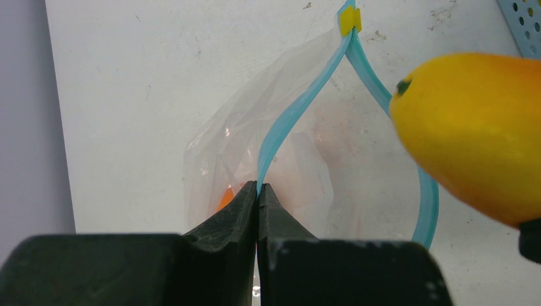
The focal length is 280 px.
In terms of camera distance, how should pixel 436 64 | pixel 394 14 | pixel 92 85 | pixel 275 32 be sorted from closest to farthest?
pixel 436 64 → pixel 394 14 → pixel 275 32 → pixel 92 85

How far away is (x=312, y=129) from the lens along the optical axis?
1.108 feet

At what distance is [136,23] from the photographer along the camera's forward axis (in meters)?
0.433

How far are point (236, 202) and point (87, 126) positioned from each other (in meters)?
0.460

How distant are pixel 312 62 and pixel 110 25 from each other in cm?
34.9

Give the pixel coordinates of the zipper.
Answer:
[296, 108]

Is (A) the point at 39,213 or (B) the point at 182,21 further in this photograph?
(A) the point at 39,213

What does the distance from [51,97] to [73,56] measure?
8.6 cm

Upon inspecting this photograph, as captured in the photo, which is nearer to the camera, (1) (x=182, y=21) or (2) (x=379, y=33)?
(2) (x=379, y=33)

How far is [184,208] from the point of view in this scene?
0.392 meters

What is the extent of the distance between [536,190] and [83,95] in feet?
1.843

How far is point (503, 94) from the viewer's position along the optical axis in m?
0.085

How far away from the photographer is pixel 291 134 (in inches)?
13.60

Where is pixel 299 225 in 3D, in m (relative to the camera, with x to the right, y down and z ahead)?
(0.009, 0.021, 0.086)

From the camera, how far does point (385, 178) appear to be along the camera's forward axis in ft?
1.013

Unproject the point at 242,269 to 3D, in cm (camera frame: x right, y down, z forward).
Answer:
(-0.8, 3.3, 8.0)

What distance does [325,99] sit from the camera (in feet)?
1.097

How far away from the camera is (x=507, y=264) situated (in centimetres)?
26.9

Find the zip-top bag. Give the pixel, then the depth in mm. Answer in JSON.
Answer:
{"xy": [220, 143], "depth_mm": 374}
